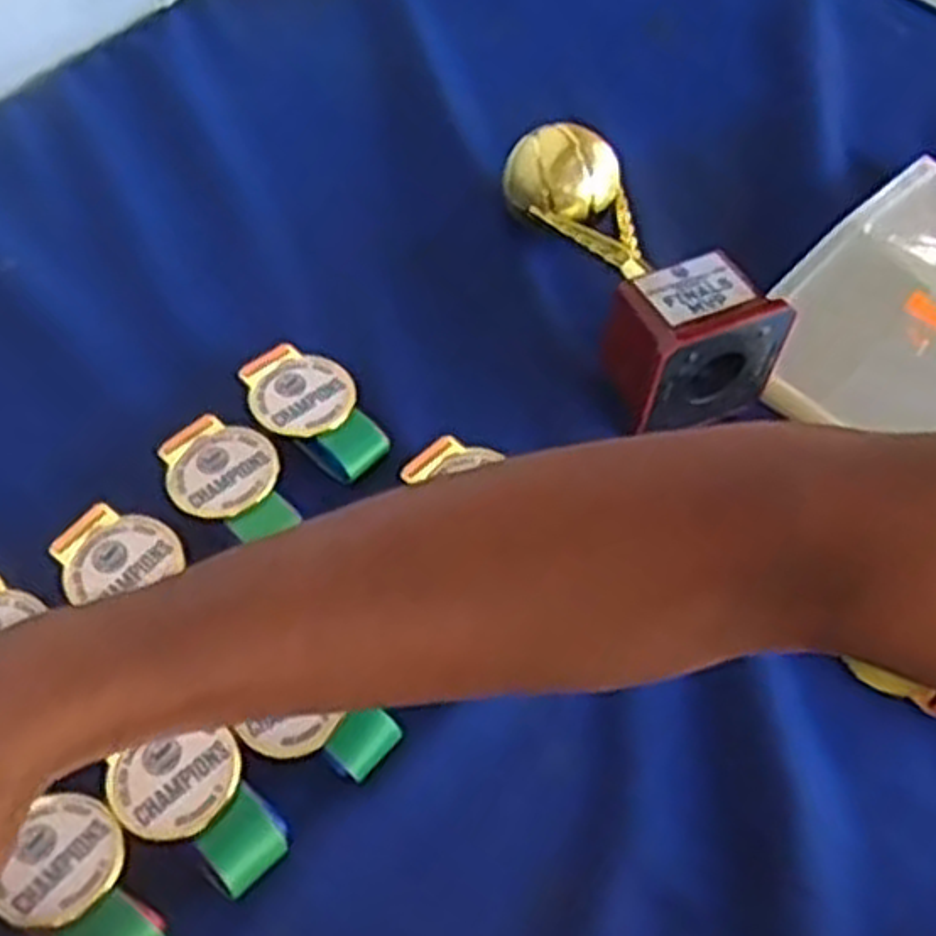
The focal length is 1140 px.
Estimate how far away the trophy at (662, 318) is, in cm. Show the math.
Edge pixels: (503, 168), (760, 399)
True size ≈ 17.6 cm
Apparent size = √((760 - 503)² + (399 - 168)²) = 346 px
Depth = focal length · true size / apparent size = 1140 · 17.6 / 346 = 58.0 cm
